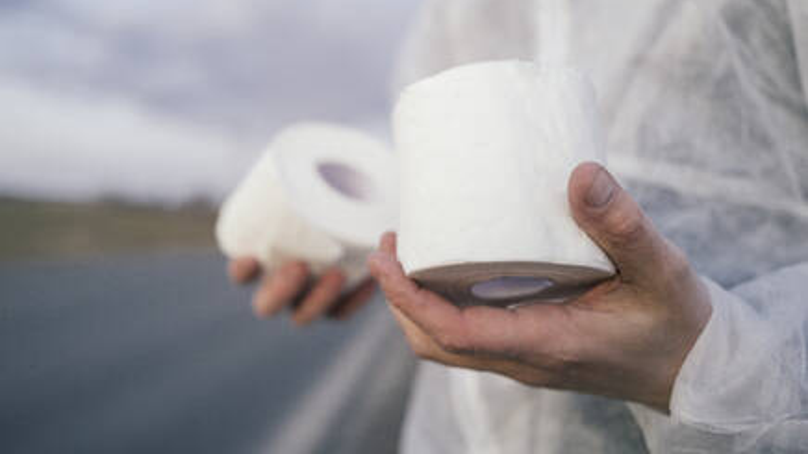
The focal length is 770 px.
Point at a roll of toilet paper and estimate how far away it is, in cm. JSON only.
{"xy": [497, 182], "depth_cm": 34.2}
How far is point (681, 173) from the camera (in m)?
0.425
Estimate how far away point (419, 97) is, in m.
0.373
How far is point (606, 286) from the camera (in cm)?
35.8
